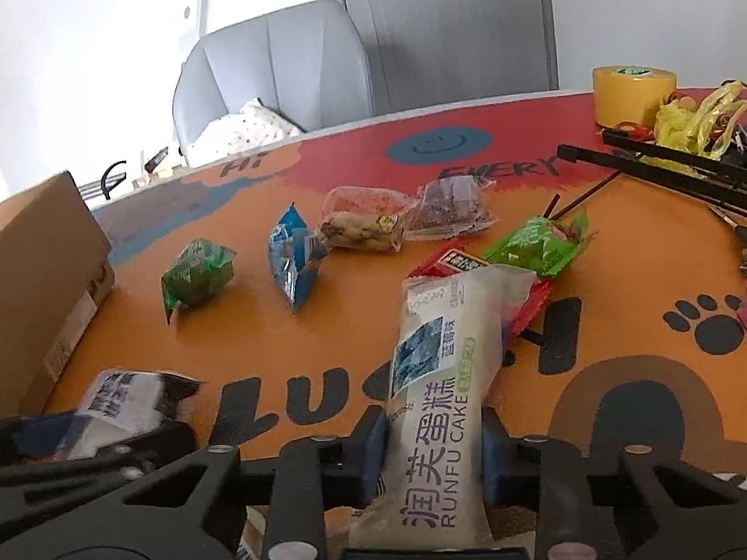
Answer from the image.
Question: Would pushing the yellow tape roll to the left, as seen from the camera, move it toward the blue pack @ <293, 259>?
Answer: Yes

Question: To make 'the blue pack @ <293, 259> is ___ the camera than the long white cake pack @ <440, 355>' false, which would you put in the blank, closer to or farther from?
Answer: Closer to

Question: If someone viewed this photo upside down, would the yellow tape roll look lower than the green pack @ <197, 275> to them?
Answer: Yes

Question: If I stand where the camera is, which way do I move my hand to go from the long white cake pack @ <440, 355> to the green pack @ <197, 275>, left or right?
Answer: Left

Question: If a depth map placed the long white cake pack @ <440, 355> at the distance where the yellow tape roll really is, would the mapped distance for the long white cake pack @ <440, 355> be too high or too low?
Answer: Too high

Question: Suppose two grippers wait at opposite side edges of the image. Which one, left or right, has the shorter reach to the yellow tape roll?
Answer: Right

